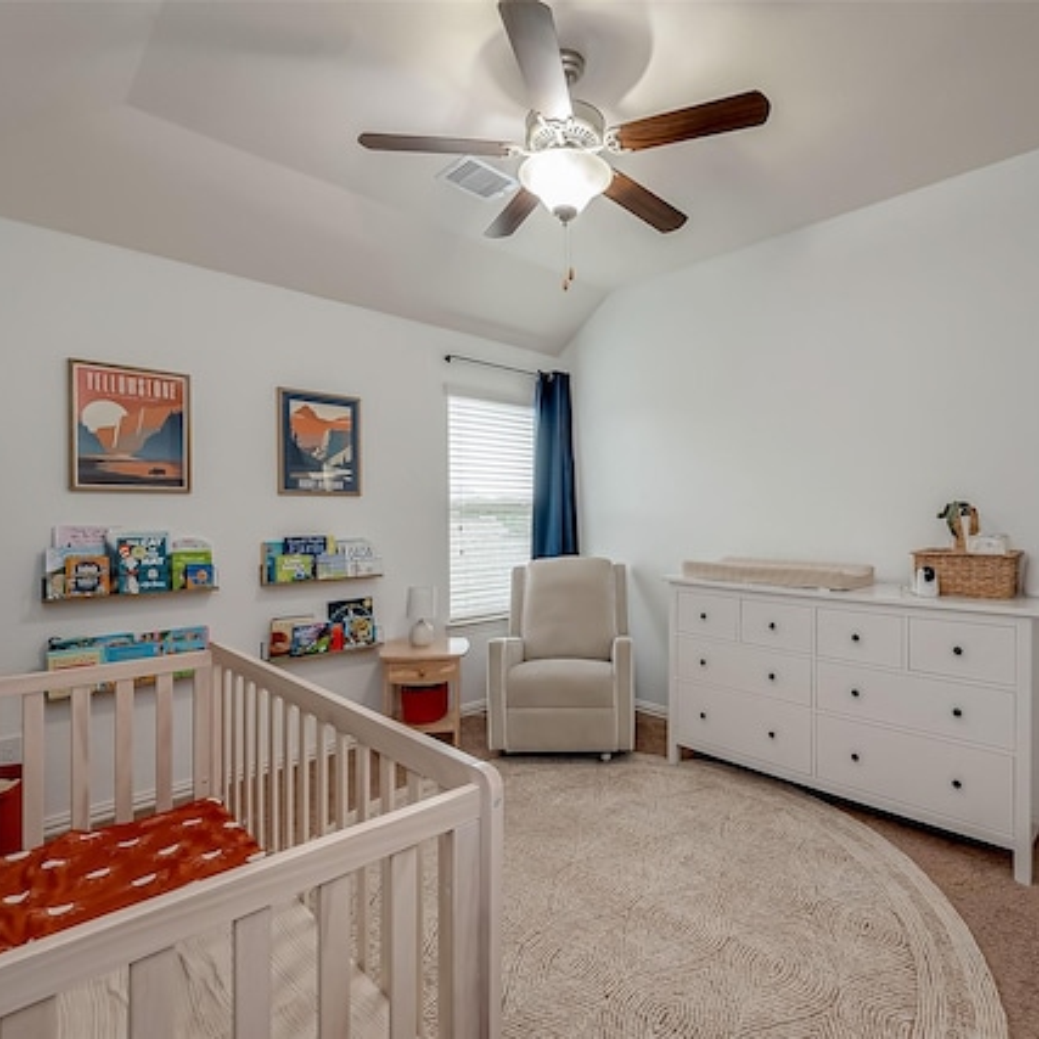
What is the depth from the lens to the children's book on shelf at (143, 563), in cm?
268.0
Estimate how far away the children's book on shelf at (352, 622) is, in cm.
337.3
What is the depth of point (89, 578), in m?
2.53
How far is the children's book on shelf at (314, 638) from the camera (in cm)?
319.5
